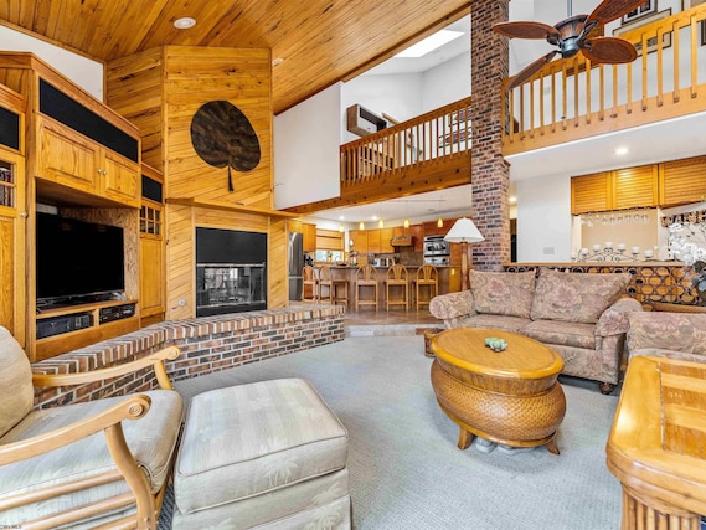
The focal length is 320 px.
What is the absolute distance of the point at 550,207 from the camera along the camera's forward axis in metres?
5.34

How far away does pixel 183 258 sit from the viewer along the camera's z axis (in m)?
3.47

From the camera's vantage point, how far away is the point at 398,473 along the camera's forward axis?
157 cm

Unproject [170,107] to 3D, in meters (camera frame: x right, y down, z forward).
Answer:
(-1.96, -1.70, 3.52)

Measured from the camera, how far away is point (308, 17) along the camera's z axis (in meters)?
4.09

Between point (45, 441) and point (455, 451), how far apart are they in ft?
5.68

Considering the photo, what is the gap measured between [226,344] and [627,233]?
20.9 ft

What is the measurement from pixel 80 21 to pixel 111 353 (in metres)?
3.20

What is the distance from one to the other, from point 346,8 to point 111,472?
16.6ft

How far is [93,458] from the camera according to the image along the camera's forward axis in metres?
1.00

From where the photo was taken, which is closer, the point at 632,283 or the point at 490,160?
the point at 632,283

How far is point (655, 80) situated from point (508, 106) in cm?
228

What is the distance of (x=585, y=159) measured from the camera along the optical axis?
14.3 ft

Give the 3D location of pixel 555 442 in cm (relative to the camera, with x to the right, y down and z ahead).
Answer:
(114, 100, 175)

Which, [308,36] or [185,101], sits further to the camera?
[308,36]

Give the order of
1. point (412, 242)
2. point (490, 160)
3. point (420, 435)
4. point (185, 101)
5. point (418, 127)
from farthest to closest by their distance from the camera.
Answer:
1. point (412, 242)
2. point (418, 127)
3. point (490, 160)
4. point (185, 101)
5. point (420, 435)

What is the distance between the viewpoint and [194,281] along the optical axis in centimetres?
353

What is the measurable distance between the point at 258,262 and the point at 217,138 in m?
1.54

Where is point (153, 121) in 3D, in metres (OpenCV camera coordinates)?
(-2.14, -1.55, 3.51)

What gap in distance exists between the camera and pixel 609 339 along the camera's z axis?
2.43 meters

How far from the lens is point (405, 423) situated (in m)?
2.04

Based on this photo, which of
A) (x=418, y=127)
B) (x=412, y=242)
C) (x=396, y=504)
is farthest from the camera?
(x=412, y=242)

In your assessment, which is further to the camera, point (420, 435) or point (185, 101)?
point (185, 101)
